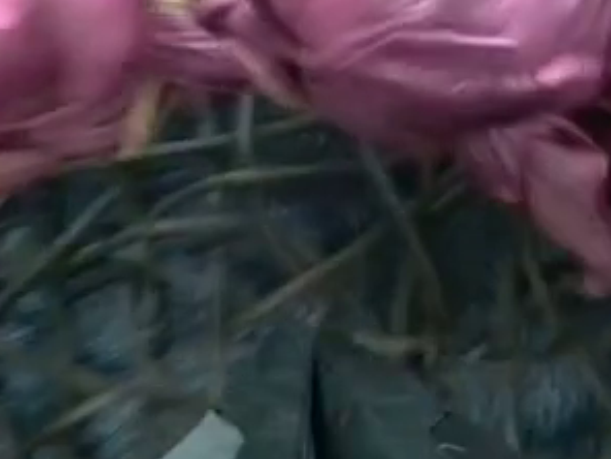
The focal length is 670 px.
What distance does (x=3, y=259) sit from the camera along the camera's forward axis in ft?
0.55

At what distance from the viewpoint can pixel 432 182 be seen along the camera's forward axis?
163 mm

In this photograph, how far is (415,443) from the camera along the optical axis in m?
0.07

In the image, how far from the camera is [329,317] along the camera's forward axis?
16.2 cm

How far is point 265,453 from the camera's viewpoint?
0.06 metres

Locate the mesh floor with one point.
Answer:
[112,329]

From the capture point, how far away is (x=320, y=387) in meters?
0.09

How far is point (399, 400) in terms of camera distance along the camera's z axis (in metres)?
0.08
